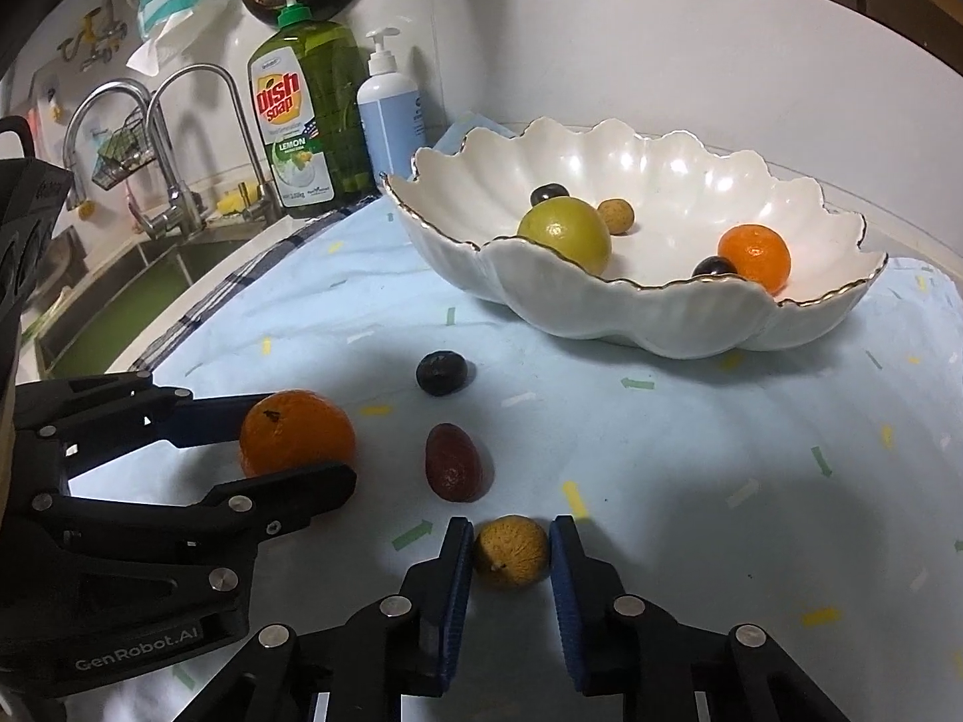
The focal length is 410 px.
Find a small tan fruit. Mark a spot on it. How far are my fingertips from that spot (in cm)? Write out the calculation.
Where the fingertips would meet: pixel (514, 531), depth ≈ 12.9 cm
Small tan fruit: pixel (510, 552), depth ≈ 10.9 cm
Forward = object depth - fingertip depth = 10.9 - 12.9 = -2.0 cm
Right of the fingertips ≈ -0.1 cm
Down from the fingertips ≈ 0.1 cm
Straight-line distance = sqrt(forward^2 + right^2 + down^2) = sqrt((-2.0)^2 + (-0.1)^2 + 0.1^2) = 2.0 cm
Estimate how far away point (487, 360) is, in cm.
18.5
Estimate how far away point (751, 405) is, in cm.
15.7
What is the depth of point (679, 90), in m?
0.243
